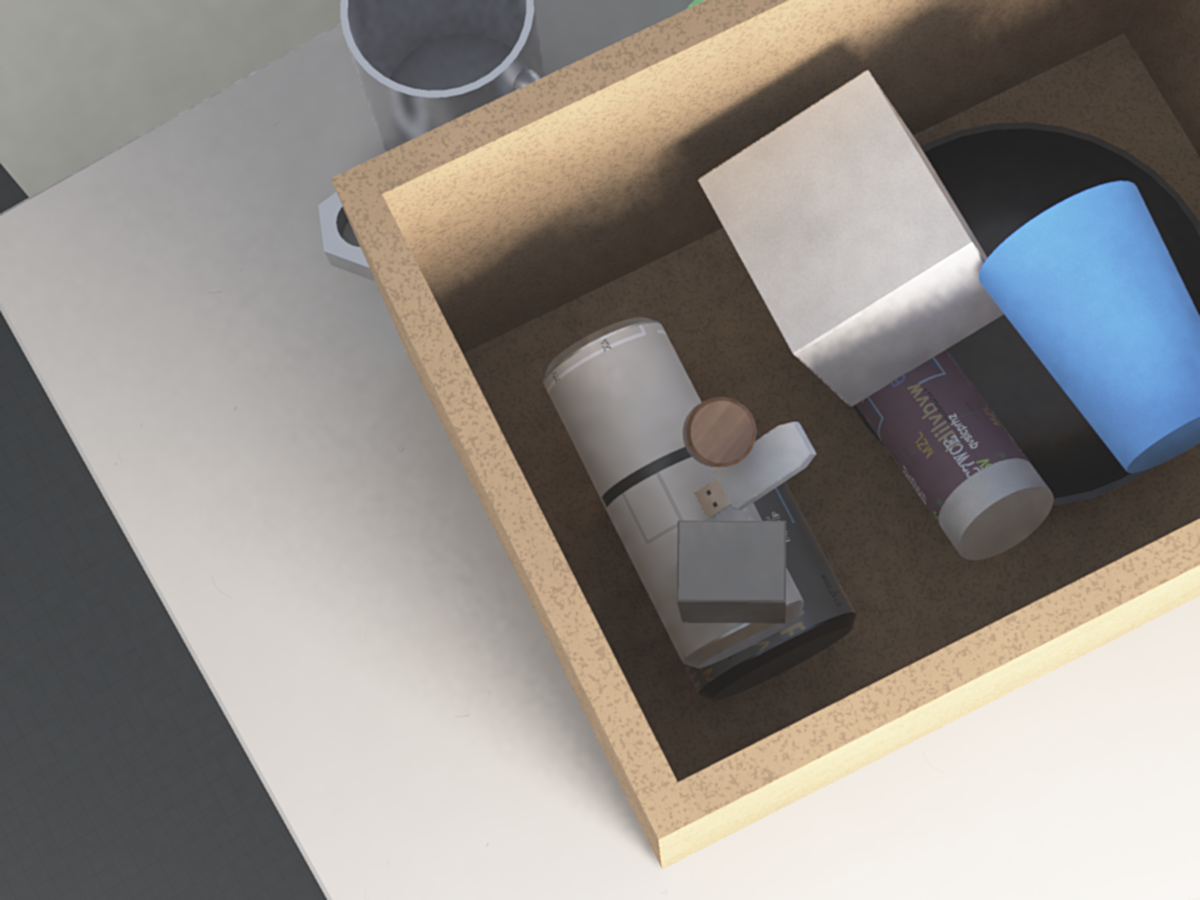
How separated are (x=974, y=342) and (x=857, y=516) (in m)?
0.10

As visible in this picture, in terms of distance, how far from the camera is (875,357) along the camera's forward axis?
0.83 m

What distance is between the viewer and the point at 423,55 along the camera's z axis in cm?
100.5

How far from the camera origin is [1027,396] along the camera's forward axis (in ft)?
3.13

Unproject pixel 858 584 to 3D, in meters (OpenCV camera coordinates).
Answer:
(0.114, 0.059, 0.940)

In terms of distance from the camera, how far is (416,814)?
0.93 meters

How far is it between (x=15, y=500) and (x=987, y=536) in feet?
3.48

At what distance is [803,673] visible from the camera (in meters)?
0.93

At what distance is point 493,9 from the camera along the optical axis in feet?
3.19

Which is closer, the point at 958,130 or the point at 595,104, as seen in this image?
the point at 595,104

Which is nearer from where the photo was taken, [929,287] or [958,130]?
[929,287]

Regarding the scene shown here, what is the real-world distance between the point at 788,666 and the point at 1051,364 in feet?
0.66

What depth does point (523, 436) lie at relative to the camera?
3.153ft

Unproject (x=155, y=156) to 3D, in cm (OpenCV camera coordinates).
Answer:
(-20.9, -13.8, 100.2)

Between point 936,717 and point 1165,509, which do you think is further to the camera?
point 1165,509

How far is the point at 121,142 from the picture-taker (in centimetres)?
162.3

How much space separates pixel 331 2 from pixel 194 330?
689 millimetres
